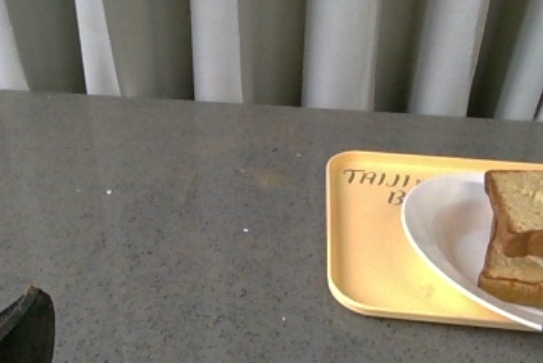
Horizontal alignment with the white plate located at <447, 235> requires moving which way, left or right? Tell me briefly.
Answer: Right, as far as I can tell.
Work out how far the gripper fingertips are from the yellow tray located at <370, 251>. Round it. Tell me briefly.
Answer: 41 cm, roughly.
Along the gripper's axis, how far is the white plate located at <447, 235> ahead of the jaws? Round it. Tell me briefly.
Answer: 32 cm.
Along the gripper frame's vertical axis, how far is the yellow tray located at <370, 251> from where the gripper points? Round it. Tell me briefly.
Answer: Move 23 cm down.
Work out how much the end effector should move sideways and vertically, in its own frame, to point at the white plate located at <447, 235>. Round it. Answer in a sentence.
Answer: It's 16 cm right and 21 cm down in the gripper's frame.
